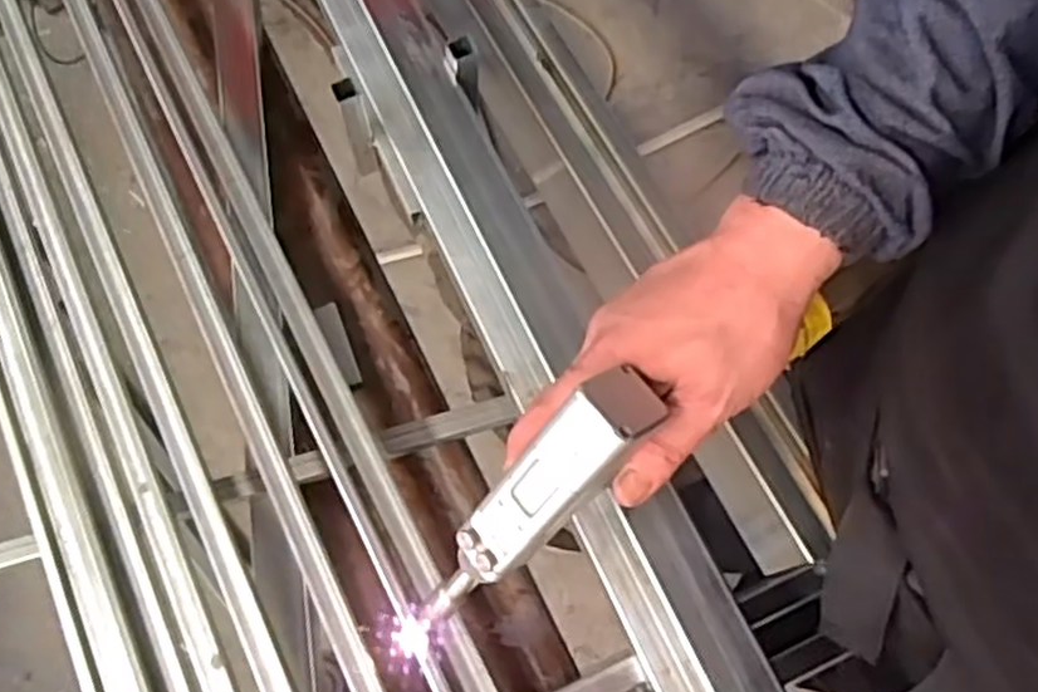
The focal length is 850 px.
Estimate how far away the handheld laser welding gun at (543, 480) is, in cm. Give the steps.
Endpoints: (645, 377), (425, 623)
Physical size ~ 16.4 cm
Size in pixels = sqrt((645 - 425)**2 + (623 - 377)**2) = 330 px
Depth = focal length * physical size / size in pixels = 850 * 16.4 / 330 = 42.2 cm
